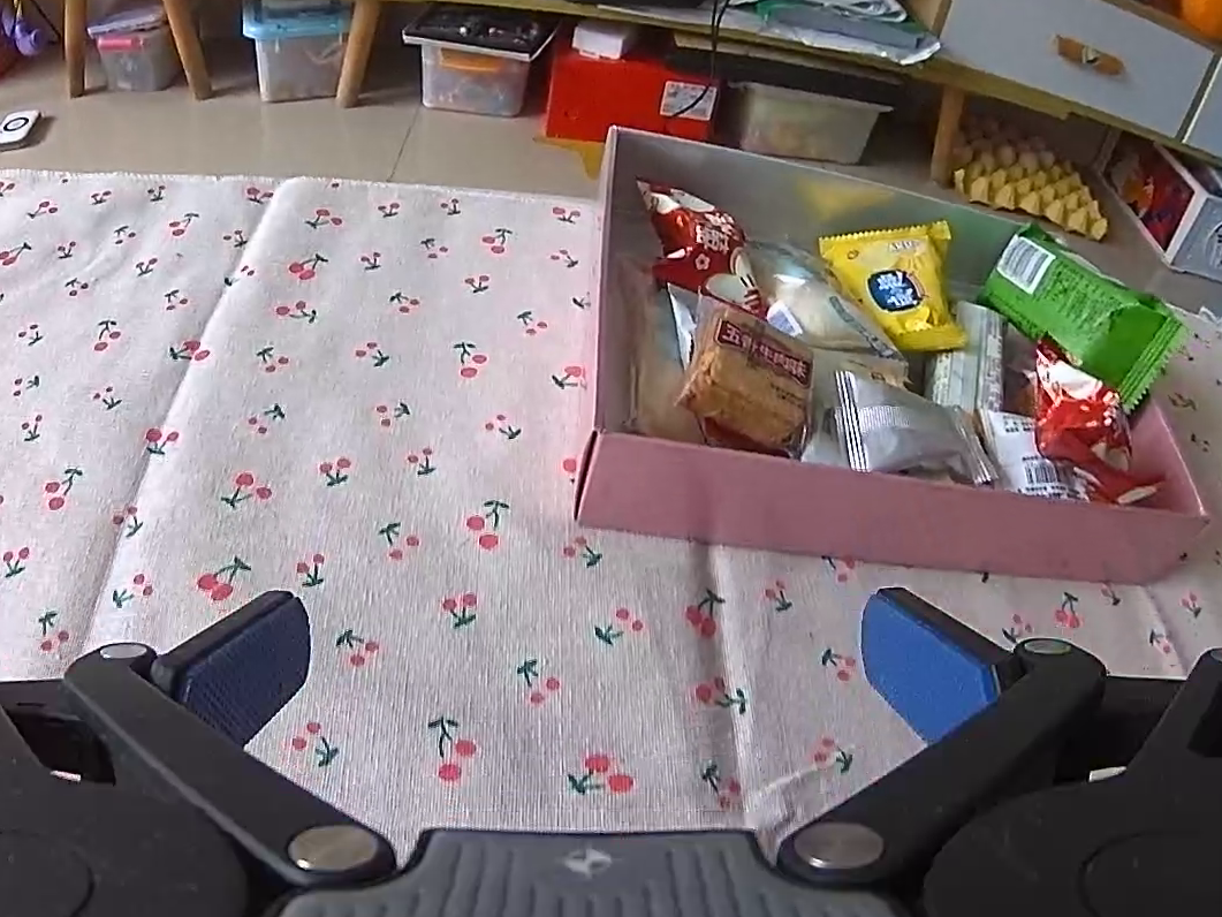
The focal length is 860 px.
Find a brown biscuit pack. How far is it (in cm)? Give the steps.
Pixel: (748, 373)
Opposite edges: (687, 365), (812, 393)
Apparent span = √((812 - 687)² + (393 - 365)²) = 128 px
Physical span ≈ 4.2 cm
Depth = focal length × physical span / apparent span = 860 × 4.2 / 128 = 28.2 cm
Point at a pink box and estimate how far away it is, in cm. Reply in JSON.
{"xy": [881, 523], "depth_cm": 27.0}
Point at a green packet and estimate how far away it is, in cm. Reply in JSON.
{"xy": [1082, 311], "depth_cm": 32.2}
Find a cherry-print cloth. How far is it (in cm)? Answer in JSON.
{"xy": [189, 421], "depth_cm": 28.3}
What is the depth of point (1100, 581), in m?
0.292
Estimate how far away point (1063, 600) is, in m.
0.286
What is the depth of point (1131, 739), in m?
0.079
